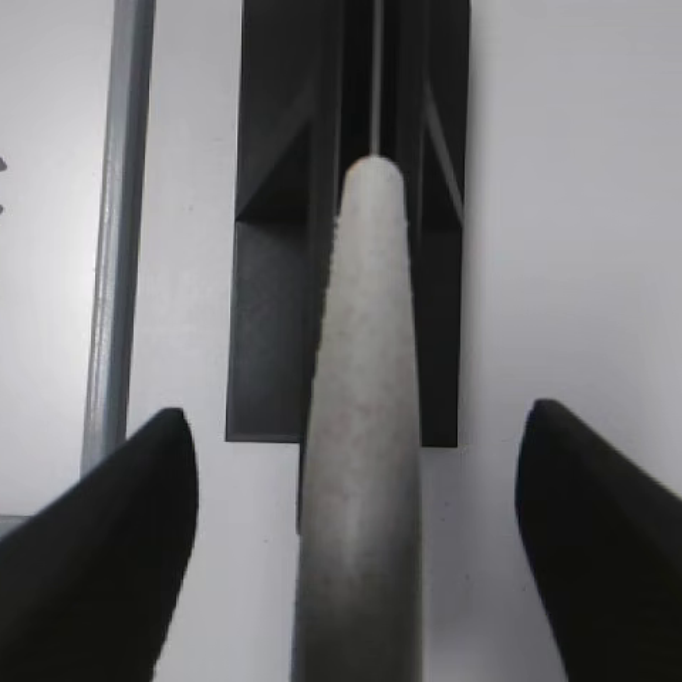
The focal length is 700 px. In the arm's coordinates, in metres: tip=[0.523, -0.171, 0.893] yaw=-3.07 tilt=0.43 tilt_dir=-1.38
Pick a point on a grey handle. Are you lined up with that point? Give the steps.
Grey handle: at (365, 425)
Where the gripper would land: (360, 461)
Gap right in the image ≈ 0.002 m
Gap up in the image ≈ 0.010 m
Image right, in the arm's axes = (cos(yaw), sin(yaw)) = (cos(-3.07), sin(-3.07)) = (-0.997, -0.072)
Image up, in the arm's axes = (-sin(yaw), cos(yaw)) = (0.072, -0.997)
Move = gap right × image right + gap up × image up = 0.002 × (-0.997, -0.072) + 0.010 × (0.072, -0.997) = (-0.001, -0.010) m
New position = tip + move = (0.523, -0.171) + (-0.001, -0.010) = (0.522, -0.181) m
Length of the move = √((-0.001)² + (-0.010)²) = 0.010 m
Lined up (within 0.02 m)? 0.010 < 0.02, so yes
